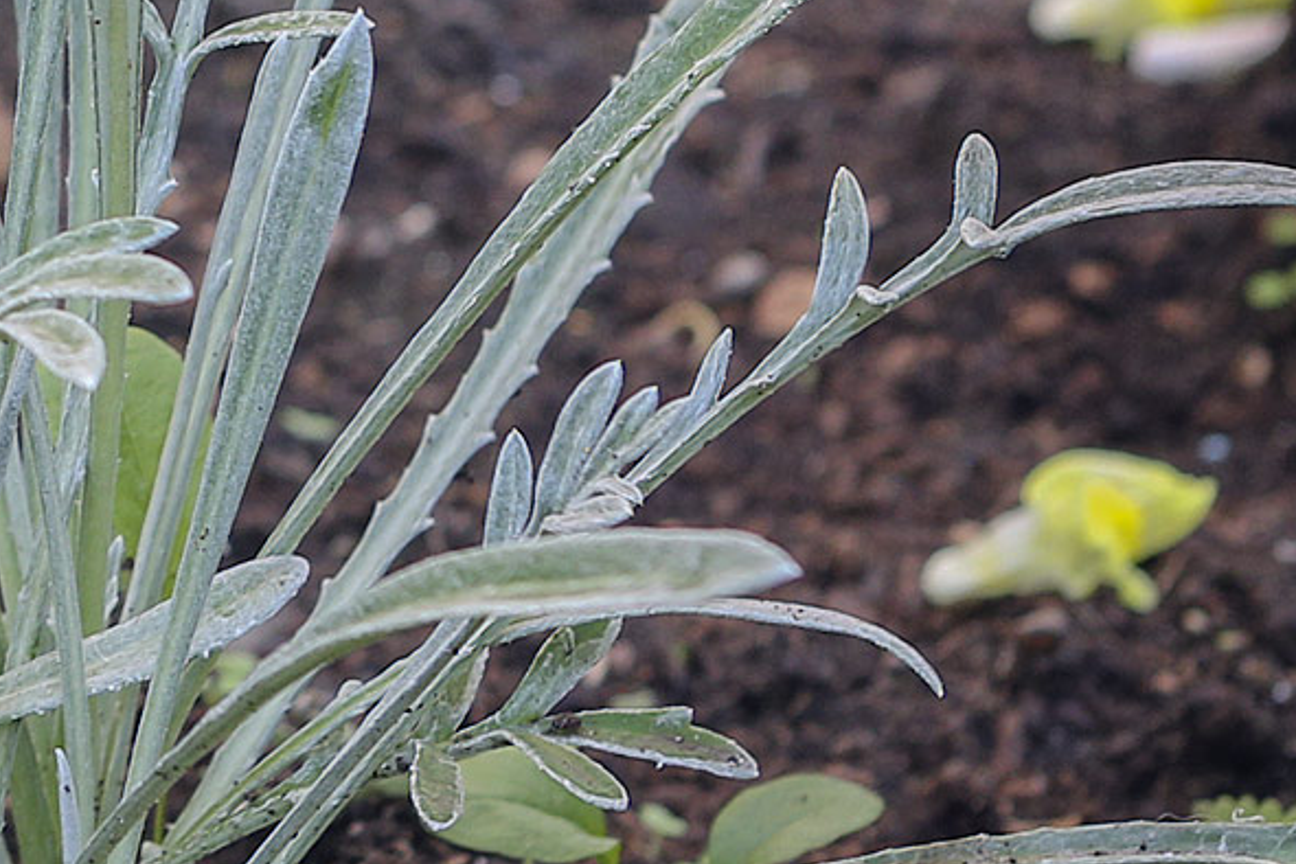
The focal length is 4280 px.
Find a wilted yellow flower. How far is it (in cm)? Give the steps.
Position in the image: (1075, 533)
Endpoints: (924, 584), (1218, 487)
Span in the image = sqrt((1218 - 924)**2 + (584 - 487)**2) = 310 px
True span ~ 4.5 cm
Distance from the camera = focal length * true span / span in the image = 4280 * 4.5 / 310 = 62.1 cm
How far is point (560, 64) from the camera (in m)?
0.781
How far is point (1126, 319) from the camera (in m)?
0.708
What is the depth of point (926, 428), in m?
0.683
